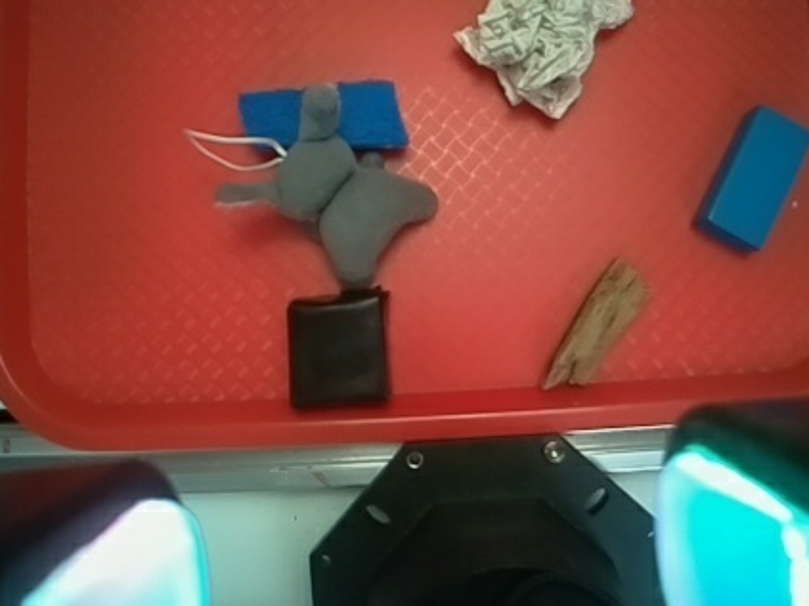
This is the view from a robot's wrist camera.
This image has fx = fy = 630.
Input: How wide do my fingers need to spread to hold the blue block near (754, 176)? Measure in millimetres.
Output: Around 34 mm.
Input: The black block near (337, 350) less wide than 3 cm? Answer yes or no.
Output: No.
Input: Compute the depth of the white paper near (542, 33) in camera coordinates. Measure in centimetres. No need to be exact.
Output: Around 27 cm.
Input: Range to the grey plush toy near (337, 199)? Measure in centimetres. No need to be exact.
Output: Around 26 cm.
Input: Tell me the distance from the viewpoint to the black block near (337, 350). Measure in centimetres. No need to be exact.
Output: Around 26 cm.
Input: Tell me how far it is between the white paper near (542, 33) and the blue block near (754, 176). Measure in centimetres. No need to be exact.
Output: Around 11 cm.
